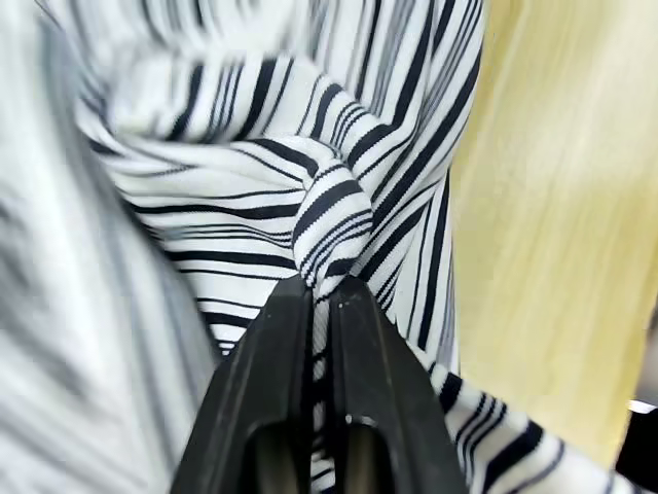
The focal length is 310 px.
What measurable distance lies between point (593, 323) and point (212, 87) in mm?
164

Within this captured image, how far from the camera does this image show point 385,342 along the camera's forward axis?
0.205 ft

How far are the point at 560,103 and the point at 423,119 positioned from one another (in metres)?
0.072

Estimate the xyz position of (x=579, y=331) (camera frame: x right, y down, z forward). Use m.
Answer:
(0.099, 0.027, 0.124)

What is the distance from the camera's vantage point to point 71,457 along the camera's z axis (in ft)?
0.295

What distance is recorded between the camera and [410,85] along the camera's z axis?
0.346 ft

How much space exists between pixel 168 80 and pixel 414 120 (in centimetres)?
7.8

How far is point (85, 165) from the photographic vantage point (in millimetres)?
91

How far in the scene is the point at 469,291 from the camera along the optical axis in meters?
0.118

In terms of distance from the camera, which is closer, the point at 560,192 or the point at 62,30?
the point at 62,30

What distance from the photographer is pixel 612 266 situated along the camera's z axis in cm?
12.9

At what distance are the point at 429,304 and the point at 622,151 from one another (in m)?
0.113

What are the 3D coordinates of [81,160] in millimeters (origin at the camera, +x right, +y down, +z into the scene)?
(-73, -31, 91)

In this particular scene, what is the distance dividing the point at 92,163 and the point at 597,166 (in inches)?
7.40

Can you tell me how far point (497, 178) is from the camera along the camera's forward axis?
0.124 meters

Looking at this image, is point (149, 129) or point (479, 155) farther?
point (479, 155)

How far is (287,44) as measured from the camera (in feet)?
0.329

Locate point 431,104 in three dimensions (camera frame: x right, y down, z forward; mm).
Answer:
(34, -56, 108)

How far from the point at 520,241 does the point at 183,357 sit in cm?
12.9

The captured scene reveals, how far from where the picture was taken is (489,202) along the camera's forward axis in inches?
4.84

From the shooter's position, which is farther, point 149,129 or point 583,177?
point 583,177
